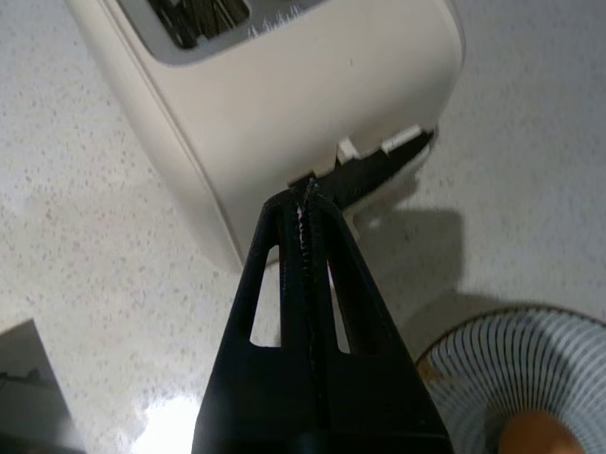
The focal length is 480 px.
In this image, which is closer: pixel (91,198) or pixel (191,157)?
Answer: Measured from the camera, the closer of pixel (91,198) and pixel (191,157) is pixel (191,157).
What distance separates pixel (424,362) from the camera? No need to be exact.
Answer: The distance between the lens and pixel (424,362) is 0.28 meters.
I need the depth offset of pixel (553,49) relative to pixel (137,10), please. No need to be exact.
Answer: Pixel (553,49) is more remote from the camera than pixel (137,10) by 0.20 meters.
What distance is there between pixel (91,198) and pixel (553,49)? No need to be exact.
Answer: As the crow flies, pixel (91,198) to pixel (553,49) is 0.35 meters.
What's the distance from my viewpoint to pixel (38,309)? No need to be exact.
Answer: Pixel (38,309) is at a depth of 0.29 meters.
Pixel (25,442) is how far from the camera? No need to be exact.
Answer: The depth at pixel (25,442) is 0.28 meters.
